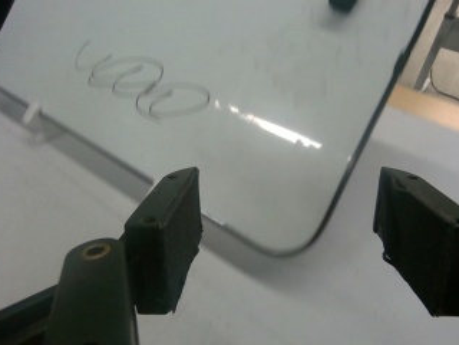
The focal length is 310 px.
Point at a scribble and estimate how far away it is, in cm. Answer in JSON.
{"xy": [116, 74], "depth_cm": 26.7}
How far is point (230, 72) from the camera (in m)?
0.229
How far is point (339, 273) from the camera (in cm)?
22.3
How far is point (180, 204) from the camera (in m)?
0.081
